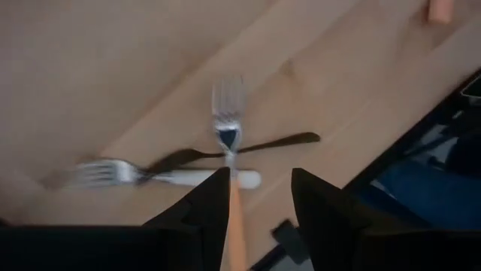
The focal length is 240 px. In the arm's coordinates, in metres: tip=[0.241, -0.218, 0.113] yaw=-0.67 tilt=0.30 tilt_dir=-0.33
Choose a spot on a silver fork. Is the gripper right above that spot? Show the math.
Silver fork: pixel (123, 173)
Spot straight below the gripper: (215, 126)
Offset right in the picture ≈ -0.084 m
Offset up in the picture ≈ -0.039 m
Picture right, in the arm's axes = (cos(yaw), sin(yaw)) = (cos(-0.67), sin(-0.67)) = (0.784, -0.621)
Picture up, in the arm's axes = (-sin(yaw), cos(yaw)) = (0.621, 0.784)
Move = offset right * picture right + offset up * picture up = -0.084 * (0.784, -0.621) + (-0.039) * (0.621, 0.784) = (-0.090, 0.022) m
Target = tip + move = (0.241, -0.218) + (-0.090, 0.022) = (0.151, -0.196) m
Length of the move = sqrt((-0.090)^2 + 0.022^2) = 0.093 m
Lined up (within 0.02 m)? 0.093 >= 0.02, so no
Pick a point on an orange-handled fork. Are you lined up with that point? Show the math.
Orange-handled fork: pixel (228, 105)
Spot straight below the gripper: (215, 126)
Offset right in the picture ≈ 0.013 m
Offset up in the picture ≈ 0.019 m
Picture right, in the arm's axes = (cos(yaw), sin(yaw)) = (cos(-0.67), sin(-0.67)) = (0.784, -0.621)
Picture up, in the arm's axes = (-sin(yaw), cos(yaw)) = (0.621, 0.784)
Move = offset right * picture right + offset up * picture up = 0.013 * (0.784, -0.621) + 0.019 * (0.621, 0.784) = (0.022, 0.007) m
Target = tip + move = (0.241, -0.218) + (0.022, 0.007) = (0.263, -0.211) m
Length of the move = sqrt(0.022^2 + 0.007^2) = 0.023 m
Lined up (within 0.02 m)? 0.023 >= 0.02, so no
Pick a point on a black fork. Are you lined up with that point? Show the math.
Black fork: pixel (302, 138)
Spot straight below the gripper: (215, 126)
Offset right in the picture ≈ 0.091 m
Offset up in the picture ≈ -0.018 m
Picture right, in the arm's axes = (cos(yaw), sin(yaw)) = (cos(-0.67), sin(-0.67)) = (0.784, -0.621)
Picture up, in the arm's axes = (-sin(yaw), cos(yaw)) = (0.621, 0.784)
Move = offset right * picture right + offset up * picture up = 0.091 * (0.784, -0.621) + (-0.018) * (0.621, 0.784) = (0.060, -0.071) m
Target = tip + move = (0.241, -0.218) + (0.060, -0.071) = (0.301, -0.289) m
Length of the move = sqrt(0.060^2 + (-0.071)^2) = 0.093 m
Lined up (within 0.02 m)? 0.093 >= 0.02, so no
